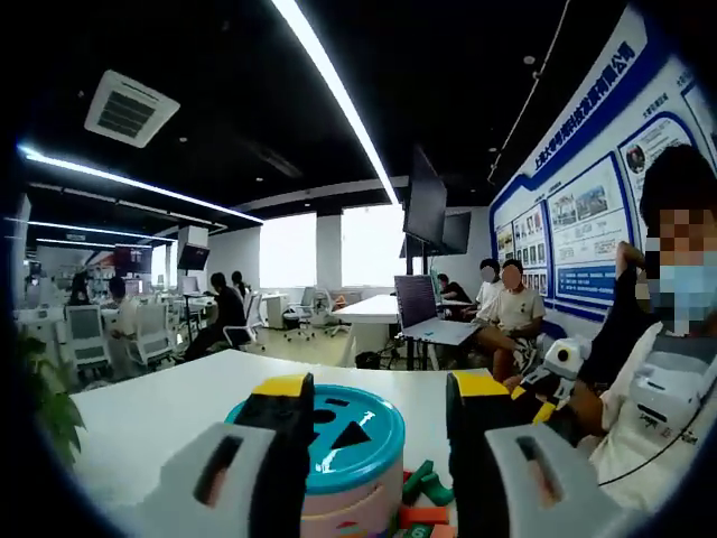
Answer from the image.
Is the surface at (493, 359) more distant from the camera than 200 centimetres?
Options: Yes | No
No
